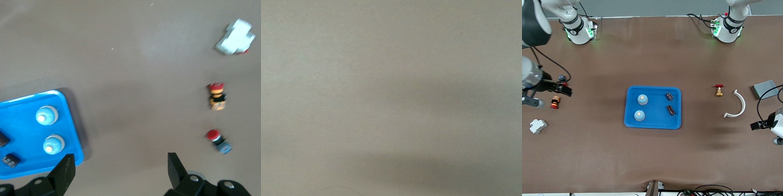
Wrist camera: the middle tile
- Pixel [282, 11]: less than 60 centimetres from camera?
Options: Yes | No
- Yes
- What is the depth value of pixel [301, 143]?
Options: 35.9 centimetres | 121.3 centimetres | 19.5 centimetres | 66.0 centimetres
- 35.9 centimetres
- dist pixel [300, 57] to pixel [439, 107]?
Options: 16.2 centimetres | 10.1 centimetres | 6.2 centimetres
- 16.2 centimetres
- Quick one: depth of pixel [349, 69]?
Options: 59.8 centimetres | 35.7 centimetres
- 35.7 centimetres
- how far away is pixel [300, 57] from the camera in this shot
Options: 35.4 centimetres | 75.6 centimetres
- 35.4 centimetres
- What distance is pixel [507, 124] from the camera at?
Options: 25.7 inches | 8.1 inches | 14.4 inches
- 14.4 inches
